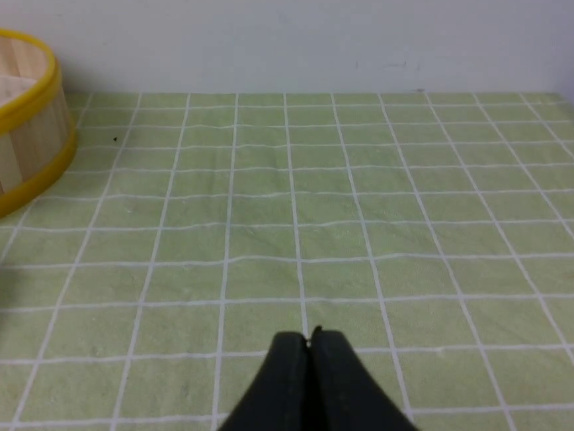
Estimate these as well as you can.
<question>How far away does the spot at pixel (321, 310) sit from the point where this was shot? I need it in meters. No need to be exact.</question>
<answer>The camera sees the spot at pixel (321, 310) at a depth of 0.35m.</answer>
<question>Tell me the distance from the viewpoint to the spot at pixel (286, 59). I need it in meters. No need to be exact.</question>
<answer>In camera coordinates, the spot at pixel (286, 59) has a depth of 0.59m.</answer>
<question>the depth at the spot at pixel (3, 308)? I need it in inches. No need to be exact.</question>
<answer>The distance from the camera to the spot at pixel (3, 308) is 14in.</answer>
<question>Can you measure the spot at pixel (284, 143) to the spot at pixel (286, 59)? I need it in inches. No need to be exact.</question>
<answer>The distance separating the spot at pixel (284, 143) and the spot at pixel (286, 59) is roughly 4in.</answer>
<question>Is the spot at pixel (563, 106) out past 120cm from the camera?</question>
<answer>No</answer>
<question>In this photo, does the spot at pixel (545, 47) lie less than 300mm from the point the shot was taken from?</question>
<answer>No</answer>
